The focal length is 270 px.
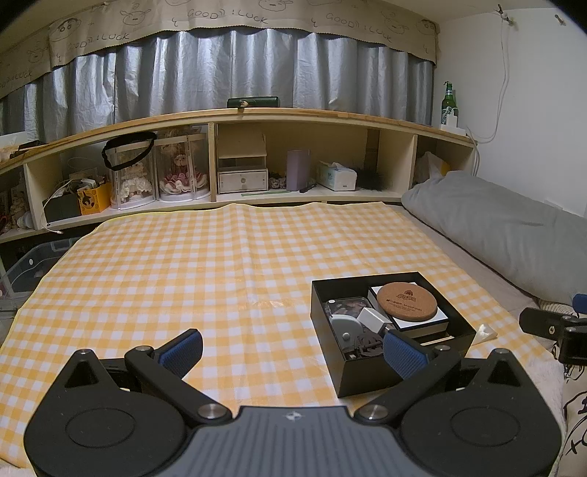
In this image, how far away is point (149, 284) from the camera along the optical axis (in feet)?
1.566

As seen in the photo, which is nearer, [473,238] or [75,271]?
[75,271]

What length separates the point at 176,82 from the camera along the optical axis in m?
0.803

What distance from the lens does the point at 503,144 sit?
75.2 centimetres

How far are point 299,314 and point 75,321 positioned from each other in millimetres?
398

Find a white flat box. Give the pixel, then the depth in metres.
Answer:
(423, 326), 0.350 metres

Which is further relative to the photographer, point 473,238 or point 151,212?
point 151,212

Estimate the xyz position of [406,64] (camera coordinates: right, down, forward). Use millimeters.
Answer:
(531, -948, 927)

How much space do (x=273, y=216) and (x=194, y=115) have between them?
37.9 cm

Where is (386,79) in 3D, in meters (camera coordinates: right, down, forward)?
(0.422, -0.843, 0.959)

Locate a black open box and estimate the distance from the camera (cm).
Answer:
(332, 323), 35.8 cm

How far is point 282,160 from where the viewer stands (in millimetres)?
994

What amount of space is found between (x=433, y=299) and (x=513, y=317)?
0.795ft

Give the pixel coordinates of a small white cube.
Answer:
[374,318]

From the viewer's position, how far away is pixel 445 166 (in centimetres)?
102.3

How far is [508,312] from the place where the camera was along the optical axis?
0.446m

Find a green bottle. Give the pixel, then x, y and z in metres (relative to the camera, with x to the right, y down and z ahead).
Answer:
(448, 105), at (0.694, -0.723, 0.909)

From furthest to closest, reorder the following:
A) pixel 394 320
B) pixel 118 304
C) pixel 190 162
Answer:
pixel 190 162 > pixel 118 304 > pixel 394 320

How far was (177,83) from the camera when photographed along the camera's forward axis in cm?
80.6

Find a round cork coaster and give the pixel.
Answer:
(407,302)

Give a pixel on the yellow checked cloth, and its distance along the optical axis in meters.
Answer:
[183,279], 0.503 meters

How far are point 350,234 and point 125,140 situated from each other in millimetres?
763

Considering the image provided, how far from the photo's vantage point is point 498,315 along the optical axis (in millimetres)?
430
